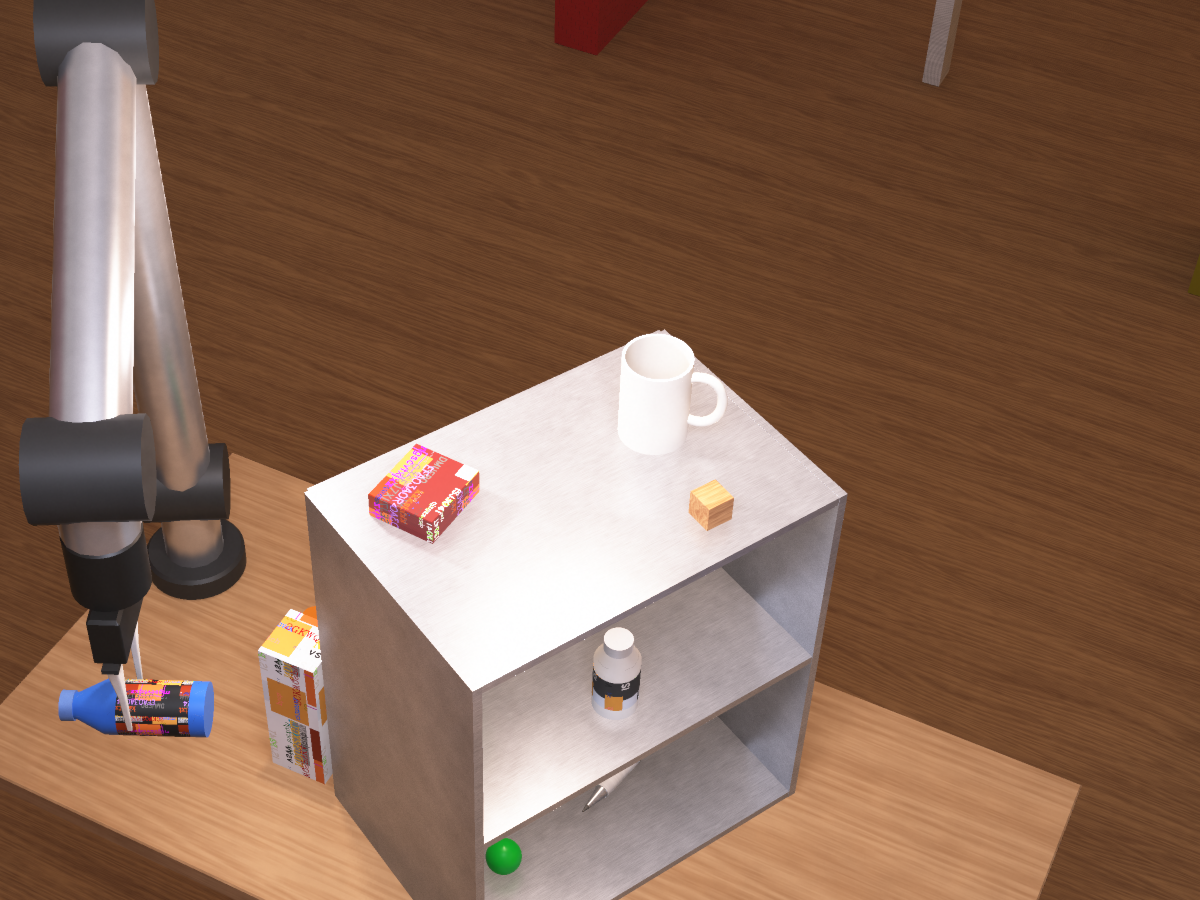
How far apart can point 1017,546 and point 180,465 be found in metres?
1.726

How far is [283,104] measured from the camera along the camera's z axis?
14.343ft

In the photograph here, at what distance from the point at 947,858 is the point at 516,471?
0.701 m

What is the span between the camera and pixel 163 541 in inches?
95.67

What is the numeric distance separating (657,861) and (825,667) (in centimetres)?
114.5

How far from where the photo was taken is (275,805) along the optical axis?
2.192m

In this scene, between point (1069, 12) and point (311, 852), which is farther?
point (1069, 12)

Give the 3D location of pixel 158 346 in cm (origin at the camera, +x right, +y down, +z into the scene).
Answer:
(-48.1, -11.3, 210.6)

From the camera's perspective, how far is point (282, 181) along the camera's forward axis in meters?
4.163

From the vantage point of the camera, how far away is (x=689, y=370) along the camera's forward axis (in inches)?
73.40

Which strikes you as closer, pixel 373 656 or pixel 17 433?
pixel 373 656

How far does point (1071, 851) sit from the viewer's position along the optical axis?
299.4 cm

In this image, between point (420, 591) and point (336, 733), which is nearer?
point (420, 591)

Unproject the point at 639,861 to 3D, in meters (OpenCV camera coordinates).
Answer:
(0.044, 0.456, 2.143)

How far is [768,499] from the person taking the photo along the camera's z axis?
1.880m

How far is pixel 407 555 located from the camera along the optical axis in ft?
5.938

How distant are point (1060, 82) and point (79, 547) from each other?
3.385 m

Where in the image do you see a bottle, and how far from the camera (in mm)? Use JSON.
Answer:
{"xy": [145, 708], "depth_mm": 1857}
